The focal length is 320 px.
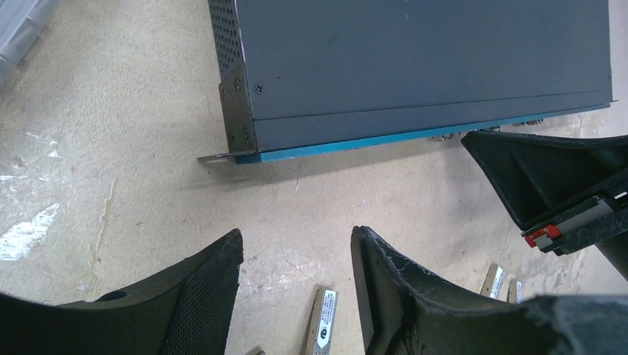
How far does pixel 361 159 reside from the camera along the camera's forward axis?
9.36 inches

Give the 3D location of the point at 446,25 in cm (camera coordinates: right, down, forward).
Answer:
(8.9, -10.8, 21.9)

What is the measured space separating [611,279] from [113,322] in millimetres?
690

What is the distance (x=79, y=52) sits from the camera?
14.9 cm

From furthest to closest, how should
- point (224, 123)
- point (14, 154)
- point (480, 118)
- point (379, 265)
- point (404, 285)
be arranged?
point (480, 118)
point (224, 123)
point (14, 154)
point (379, 265)
point (404, 285)

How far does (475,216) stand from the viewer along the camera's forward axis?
0.31 m

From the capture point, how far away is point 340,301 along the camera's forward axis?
23.1 cm

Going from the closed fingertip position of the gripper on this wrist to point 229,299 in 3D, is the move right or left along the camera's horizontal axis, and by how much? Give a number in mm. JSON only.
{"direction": "left", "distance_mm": 26}

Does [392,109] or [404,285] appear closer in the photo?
[404,285]

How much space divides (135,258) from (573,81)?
413 mm

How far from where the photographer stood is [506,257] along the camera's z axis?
1.130 ft

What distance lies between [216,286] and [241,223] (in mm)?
89

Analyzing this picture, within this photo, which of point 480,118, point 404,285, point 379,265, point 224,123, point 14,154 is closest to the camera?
point 404,285

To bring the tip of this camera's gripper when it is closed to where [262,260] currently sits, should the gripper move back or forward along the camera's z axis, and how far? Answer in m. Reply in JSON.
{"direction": "forward", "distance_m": 0.051}

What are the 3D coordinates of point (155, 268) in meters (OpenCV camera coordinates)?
(-0.087, 0.047, 0.168)

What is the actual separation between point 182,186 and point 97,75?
67mm

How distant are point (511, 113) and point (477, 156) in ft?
0.19

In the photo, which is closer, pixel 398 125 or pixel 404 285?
pixel 404 285

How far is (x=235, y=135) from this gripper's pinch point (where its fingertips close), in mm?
66

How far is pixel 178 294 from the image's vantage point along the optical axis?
7.6 centimetres

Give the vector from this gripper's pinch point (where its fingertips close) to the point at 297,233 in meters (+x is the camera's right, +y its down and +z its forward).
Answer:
(-0.006, 0.011, 0.064)

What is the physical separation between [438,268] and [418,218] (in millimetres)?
54

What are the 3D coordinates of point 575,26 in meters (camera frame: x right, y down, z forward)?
(0.260, -0.156, 0.318)

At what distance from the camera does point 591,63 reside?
339mm

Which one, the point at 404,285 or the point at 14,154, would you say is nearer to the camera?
the point at 404,285

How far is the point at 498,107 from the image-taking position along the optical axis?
0.25 meters

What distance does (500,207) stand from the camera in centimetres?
33.7
